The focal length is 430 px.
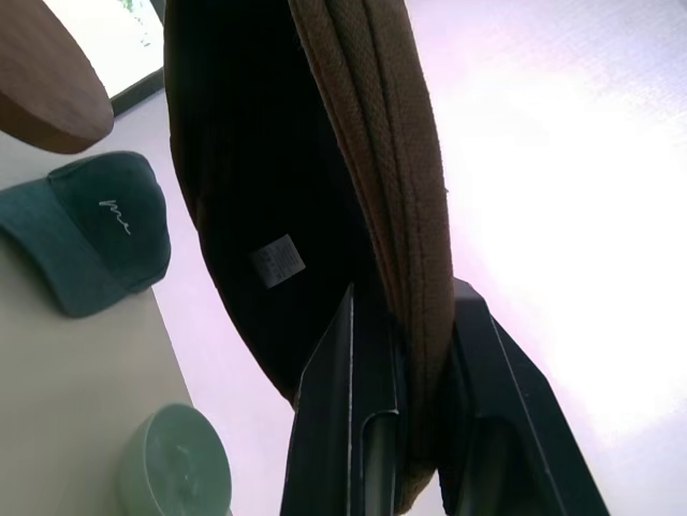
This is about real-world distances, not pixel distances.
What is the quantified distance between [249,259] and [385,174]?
10.8cm

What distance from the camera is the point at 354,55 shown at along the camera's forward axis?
61 mm

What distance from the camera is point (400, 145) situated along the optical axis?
0.201 feet

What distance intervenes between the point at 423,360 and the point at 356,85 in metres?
0.04

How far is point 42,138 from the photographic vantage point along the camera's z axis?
0.588 feet

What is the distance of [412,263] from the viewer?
0.206 feet

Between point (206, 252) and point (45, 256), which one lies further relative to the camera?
point (45, 256)

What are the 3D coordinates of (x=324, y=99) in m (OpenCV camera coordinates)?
(-0.002, -0.024, 0.064)

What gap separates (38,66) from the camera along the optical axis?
19.1 centimetres

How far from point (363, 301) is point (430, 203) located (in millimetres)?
20

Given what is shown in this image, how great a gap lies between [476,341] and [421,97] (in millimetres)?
38

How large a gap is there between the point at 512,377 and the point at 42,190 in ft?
1.79

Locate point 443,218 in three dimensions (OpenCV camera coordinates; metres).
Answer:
(0.016, -0.006, 0.063)

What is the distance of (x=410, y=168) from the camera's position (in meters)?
0.06

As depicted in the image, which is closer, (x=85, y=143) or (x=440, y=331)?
(x=440, y=331)

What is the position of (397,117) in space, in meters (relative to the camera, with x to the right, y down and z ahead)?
(0.008, -0.020, 0.061)

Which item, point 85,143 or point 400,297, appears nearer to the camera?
point 400,297

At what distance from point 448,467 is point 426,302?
1.00 inches

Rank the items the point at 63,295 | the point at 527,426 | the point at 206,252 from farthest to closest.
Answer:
the point at 63,295 > the point at 206,252 > the point at 527,426

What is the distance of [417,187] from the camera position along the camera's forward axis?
6.2 cm

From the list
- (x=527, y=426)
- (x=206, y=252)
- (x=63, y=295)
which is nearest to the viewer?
(x=527, y=426)

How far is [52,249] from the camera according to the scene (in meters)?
0.44

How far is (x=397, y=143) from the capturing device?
0.201ft
